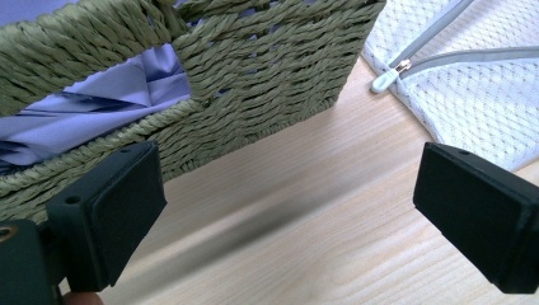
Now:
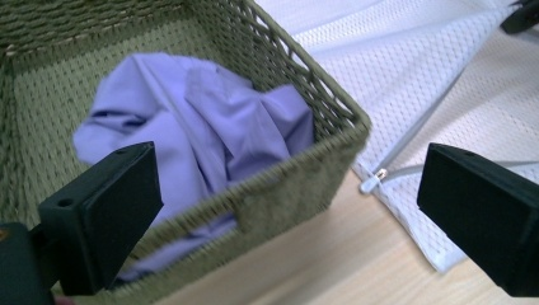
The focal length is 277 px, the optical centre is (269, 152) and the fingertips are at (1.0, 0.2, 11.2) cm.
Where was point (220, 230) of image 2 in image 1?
[168, 103]
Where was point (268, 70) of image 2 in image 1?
out of view
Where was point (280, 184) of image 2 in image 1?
[260, 20]
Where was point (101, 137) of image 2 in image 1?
out of view
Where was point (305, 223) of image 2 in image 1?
[301, 123]
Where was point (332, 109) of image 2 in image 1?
out of view
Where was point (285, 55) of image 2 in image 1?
out of view
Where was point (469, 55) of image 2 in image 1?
out of view
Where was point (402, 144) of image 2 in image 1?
[435, 29]
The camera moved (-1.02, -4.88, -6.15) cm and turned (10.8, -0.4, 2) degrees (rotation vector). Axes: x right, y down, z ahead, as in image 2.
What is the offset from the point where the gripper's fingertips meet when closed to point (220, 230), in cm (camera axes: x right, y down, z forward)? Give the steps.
In image 1: (168, 103)
Lens distortion: small
With the camera's turn undone = (168, 103) rotated by (-10.8, 0.4, -2) degrees = (171, 159)
Disparity in y = 159 − 230 = -71 px
Pixels from centre = 159 − 152 = 7 px
Depth = (focal length × move down − pixels from centre × move ahead) ÷ disparity = (277 × (-4.88) − 7 × (-6.15)) ÷ (-71) = (-1351.76 − (-43.05)) ÷ (-71) = -1308.71 ÷ (-71) = 18.4 cm
Right of the camera = (x − centre x) × depth ÷ focal length = (220 − 269) × 18.4 ÷ 277 = -3.3 cm
Down from the camera = (y − centre y) × depth ÷ focal length = (230 − 152) × 18.4 ÷ 277 = 5.2 cm
From the fingertips = (right, down, depth) − fingertips = (-3.3, 5.2, 18.4) − (1.0, 0.2, 11.2) = (-4.3, 5.0, 7.2) cm
Between the fingers? no
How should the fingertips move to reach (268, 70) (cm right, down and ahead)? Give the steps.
In image 1: out of view, so can't triangulate
Estimated depth ≈ 24.6 cm
Right of the camera = (x − centre x) × depth ÷ focal length = (268 − 269) × 24.6 ÷ 277 = -0.1 cm
Down from the camera = (y − centre y) × depth ÷ focal length = (70 − 152) × 24.6 ÷ 277 = -7.3 cm
From the fingertips = (right, down, depth) − fingertips = (-0.1, -7.3, 24.6) − (1.0, 0.2, 11.2) = (-1.1, -7.5, 13.4) cm
Between the fingers? no
